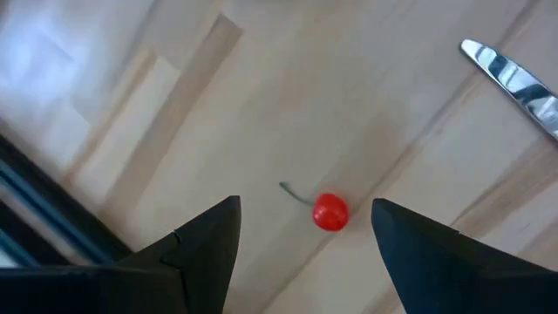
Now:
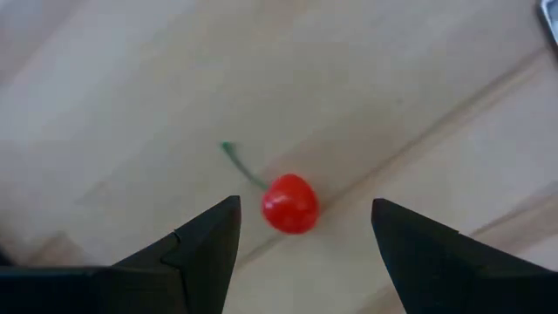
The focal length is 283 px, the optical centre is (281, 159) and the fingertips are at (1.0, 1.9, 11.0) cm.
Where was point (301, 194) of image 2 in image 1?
[335, 205]
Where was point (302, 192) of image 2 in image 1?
[336, 203]
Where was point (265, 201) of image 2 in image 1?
[314, 214]
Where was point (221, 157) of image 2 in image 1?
[280, 191]
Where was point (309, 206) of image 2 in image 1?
[343, 212]
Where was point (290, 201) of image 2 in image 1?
[329, 211]
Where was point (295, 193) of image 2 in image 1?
[331, 205]
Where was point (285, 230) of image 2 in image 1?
[330, 231]
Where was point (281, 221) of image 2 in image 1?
[326, 225]
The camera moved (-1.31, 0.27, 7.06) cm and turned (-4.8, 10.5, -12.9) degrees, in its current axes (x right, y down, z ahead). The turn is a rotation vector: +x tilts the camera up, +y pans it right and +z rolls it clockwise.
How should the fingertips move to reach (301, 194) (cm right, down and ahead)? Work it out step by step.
Same point in image 1: (335, 205)
Lens distortion: small
With the camera's turn undone = (335, 205) rotated by (4.8, -10.5, 12.9) degrees = (274, 185)
Shift in x = 274 - 301 = -27 px
Pixels from centre = 274 - 281 = -7 px
Depth = (focal length · move right - pixels from centre · move ahead) / shift = (283 · (-1.31) - (-7) · 7.06) / (-27) = (-370.73 - (-49.42)) / (-27) = -321.31 / (-27) = 11.9 cm
Right of the camera = (x - centre x) · depth / focal length = (301 - 281) · 11.9 / 283 = 0.8 cm
Down from the camera = (y - centre y) · depth / focal length = (194 - 159) · 11.9 / 283 = 1.5 cm
From the fingertips = (right, down, depth) - fingertips = (0.8, 1.5, 11.9) - (1.0, 1.9, 11.0) = (-0.2, -0.4, 0.9) cm
If I closed now, would that point be between the fingertips? maybe
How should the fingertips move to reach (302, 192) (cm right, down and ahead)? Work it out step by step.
Same point in image 1: (336, 203)
Lens distortion: small
With the camera's turn undone = (336, 203) rotated by (4.8, -10.5, 12.9) degrees = (275, 184)
Shift in x = 275 - 302 = -27 px
Pixels from centre = 275 - 281 = -6 px
Depth = (focal length · move right - pixels from centre · move ahead) / shift = (283 · (-1.31) - (-6) · 7.06) / (-27) = (-370.73 - (-42.36)) / (-27) = -328.37 / (-27) = 12.2 cm
Right of the camera = (x - centre x) · depth / focal length = (302 - 281) · 12.2 / 283 = 0.9 cm
Down from the camera = (y - centre y) · depth / focal length = (192 - 159) · 12.2 / 283 = 1.4 cm
From the fingertips = (right, down, depth) - fingertips = (0.9, 1.4, 12.2) - (1.0, 1.9, 11.0) = (-0.1, -0.5, 1.2) cm
If I closed now, would that point be between the fingertips? maybe
